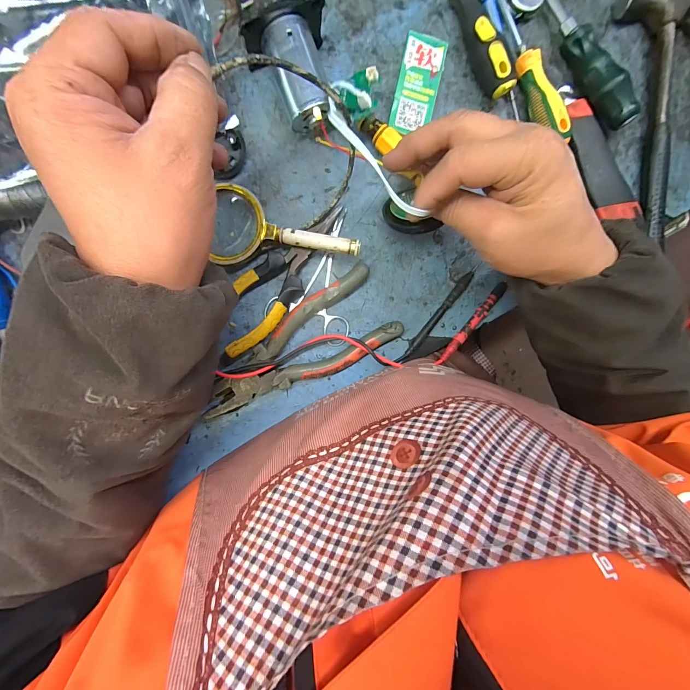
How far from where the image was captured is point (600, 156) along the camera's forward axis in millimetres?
315

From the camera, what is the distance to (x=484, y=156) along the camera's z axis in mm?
190

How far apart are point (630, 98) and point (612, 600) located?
397 millimetres

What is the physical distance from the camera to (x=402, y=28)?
0.991 feet

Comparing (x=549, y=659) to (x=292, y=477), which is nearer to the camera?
(x=549, y=659)

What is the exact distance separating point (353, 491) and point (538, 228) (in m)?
0.188

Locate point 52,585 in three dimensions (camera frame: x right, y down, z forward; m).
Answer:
(-0.167, 0.137, 0.189)

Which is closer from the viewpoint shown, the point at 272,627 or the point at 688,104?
the point at 272,627

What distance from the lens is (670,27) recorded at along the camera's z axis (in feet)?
1.029

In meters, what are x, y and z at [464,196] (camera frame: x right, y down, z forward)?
(0.082, -0.102, 0.226)

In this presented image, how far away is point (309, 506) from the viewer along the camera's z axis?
177mm

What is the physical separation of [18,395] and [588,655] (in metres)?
0.249

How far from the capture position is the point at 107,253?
14.9cm

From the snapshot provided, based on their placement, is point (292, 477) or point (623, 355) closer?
point (292, 477)

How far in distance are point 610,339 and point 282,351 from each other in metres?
0.258

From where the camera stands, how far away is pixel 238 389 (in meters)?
0.297

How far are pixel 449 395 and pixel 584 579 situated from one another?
0.105m

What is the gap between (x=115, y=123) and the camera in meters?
0.141

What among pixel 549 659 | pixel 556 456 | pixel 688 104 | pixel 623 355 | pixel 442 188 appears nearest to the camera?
pixel 549 659

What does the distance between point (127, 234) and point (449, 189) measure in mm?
180

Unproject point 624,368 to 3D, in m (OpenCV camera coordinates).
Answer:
(0.213, 0.018, 0.253)

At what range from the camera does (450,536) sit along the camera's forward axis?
12.4cm

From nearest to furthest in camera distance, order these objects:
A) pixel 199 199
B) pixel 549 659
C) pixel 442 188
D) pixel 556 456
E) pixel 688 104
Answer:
1. pixel 549 659
2. pixel 199 199
3. pixel 556 456
4. pixel 442 188
5. pixel 688 104
